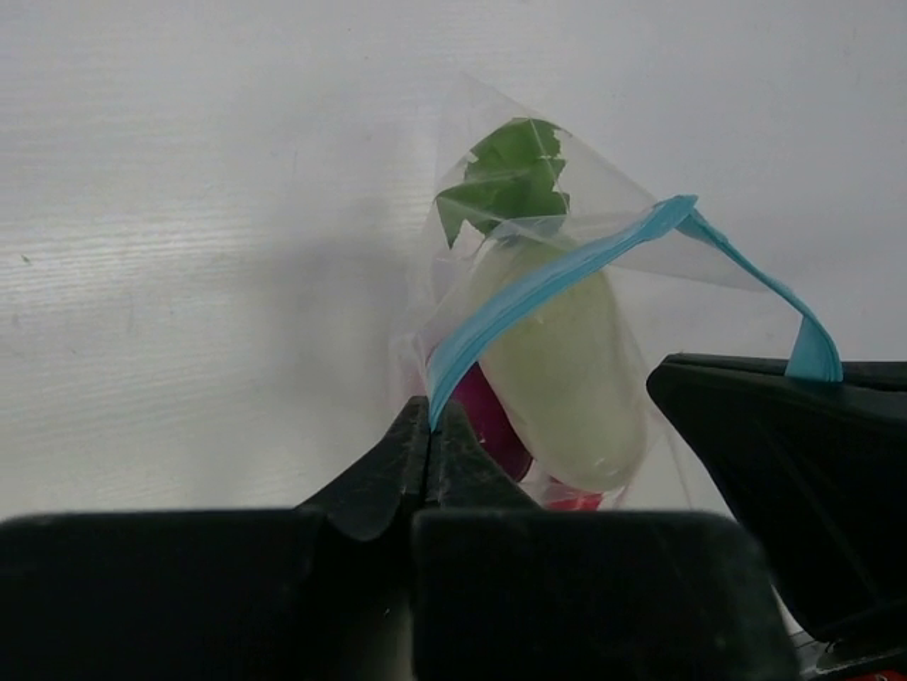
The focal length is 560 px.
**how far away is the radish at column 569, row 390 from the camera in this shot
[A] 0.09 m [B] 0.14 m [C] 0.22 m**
C

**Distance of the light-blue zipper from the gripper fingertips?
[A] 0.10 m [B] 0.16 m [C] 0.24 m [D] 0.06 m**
A

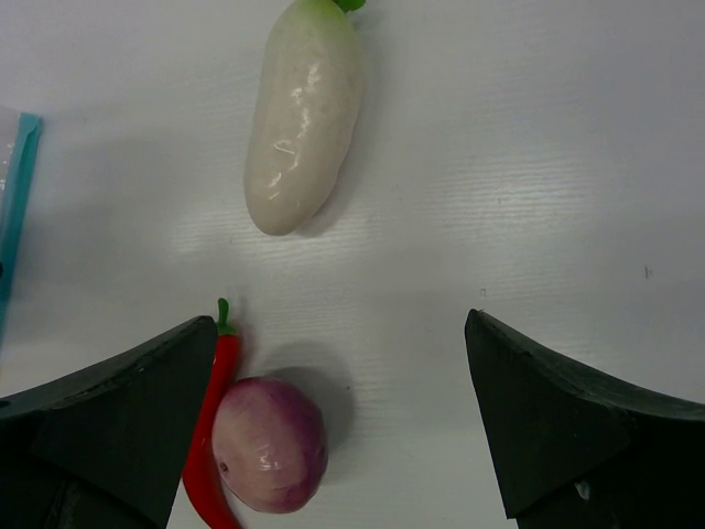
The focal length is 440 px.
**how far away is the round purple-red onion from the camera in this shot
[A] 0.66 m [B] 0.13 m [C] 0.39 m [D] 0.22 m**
D

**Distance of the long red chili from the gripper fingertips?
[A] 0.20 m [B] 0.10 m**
A

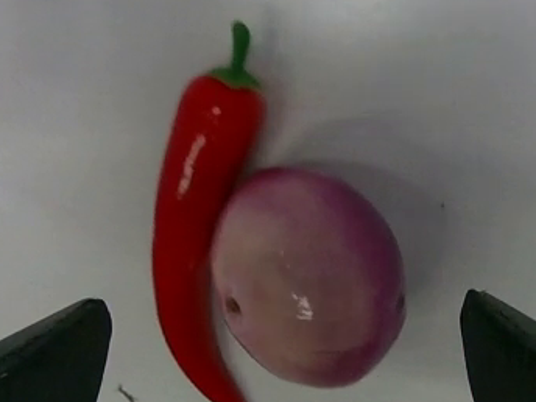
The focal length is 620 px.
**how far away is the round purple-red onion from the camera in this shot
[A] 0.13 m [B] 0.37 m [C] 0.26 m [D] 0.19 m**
D

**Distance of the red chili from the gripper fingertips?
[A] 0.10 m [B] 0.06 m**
A

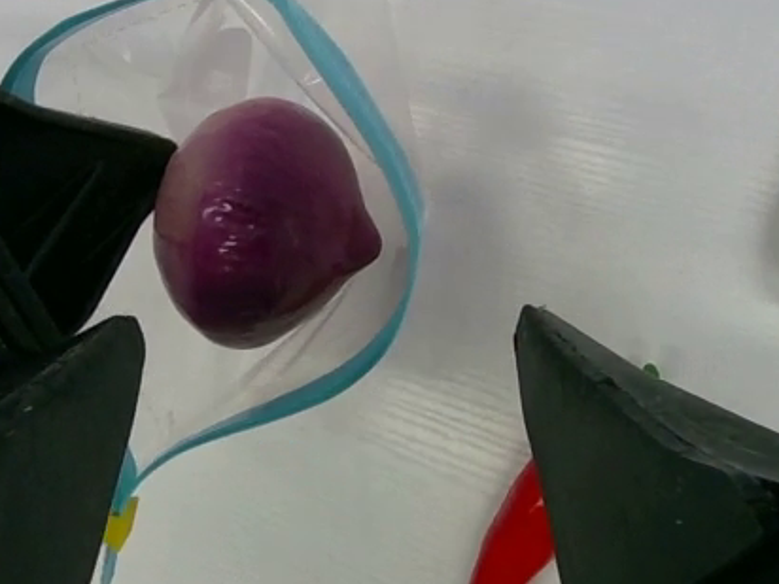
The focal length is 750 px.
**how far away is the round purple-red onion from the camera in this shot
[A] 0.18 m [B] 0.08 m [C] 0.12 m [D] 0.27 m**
A

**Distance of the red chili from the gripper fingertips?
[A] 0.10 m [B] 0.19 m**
B

